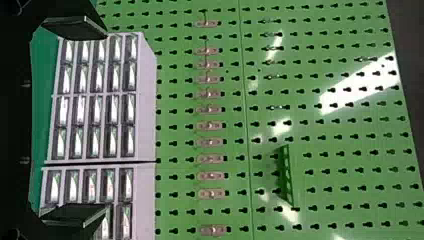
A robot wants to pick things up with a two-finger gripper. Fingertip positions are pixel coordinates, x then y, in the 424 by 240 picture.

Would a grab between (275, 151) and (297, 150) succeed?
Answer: No

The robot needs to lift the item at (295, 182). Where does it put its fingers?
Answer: [[279, 179], [301, 171]]

